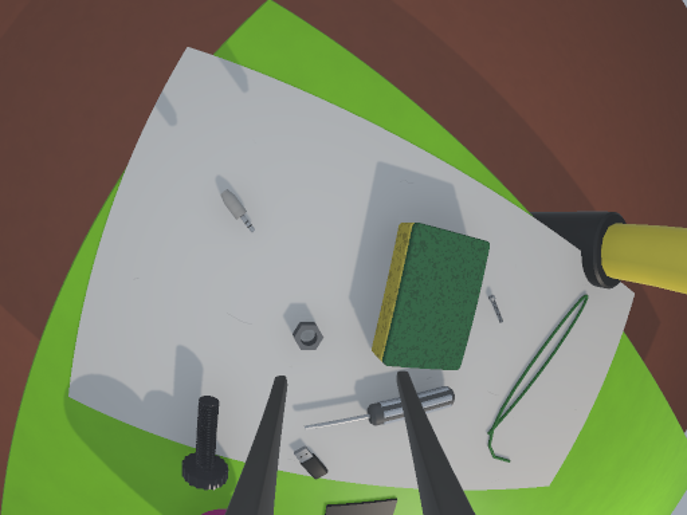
**Which is at a greater distance from the camera, the bolt at x=205, y=451 or the spot at pixel x=643, y=116? Reply in plain English.**
Between the bolt at x=205, y=451 and the spot at pixel x=643, y=116, the more distant from the lens is the spot at pixel x=643, y=116.

**What's the camera's distance to the sponge at x=430, y=298? Reply in plain English.**
The sponge at x=430, y=298 is at a depth of 25.0 cm.

**Give me the direct distance from the plug at x=235, y=208 to the nut at x=313, y=341. Reply in plain English.**
In the real scene, the plug at x=235, y=208 and the nut at x=313, y=341 are separated by 11.2 cm, point to point.

**Work out how far the nut at x=313, y=341 is from the camera's viewpoint. Reply in plain English.**
The distance between the lens and the nut at x=313, y=341 is 25.8 cm.

**Which of these is closer to the viewer: the plug at x=235, y=208 or the screwdriver at x=393, y=408? Reply in plain English.**
In the depth comparison of the plug at x=235, y=208 and the screwdriver at x=393, y=408, the closer one is the plug.

**Find the depth of the spot at pixel x=236, y=271. Reply in plain English.**
The spot at pixel x=236, y=271 appears at a camera distance of 24.5 cm.

**From where this photo was taken, how far away is the spot at pixel x=463, y=310? Reply in plain English.**
In this image, the depth of the spot at pixel x=463, y=310 is roughly 25.8 cm.

